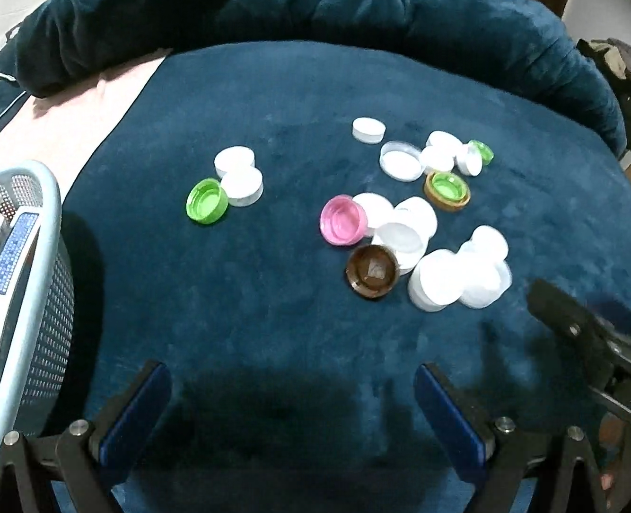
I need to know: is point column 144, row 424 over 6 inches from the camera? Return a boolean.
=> False
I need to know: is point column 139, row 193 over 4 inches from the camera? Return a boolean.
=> True
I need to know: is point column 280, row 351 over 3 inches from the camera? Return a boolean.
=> True
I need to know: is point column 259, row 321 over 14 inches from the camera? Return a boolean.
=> False
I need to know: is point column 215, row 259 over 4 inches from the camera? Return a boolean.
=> True
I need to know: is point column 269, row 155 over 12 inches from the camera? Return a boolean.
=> False
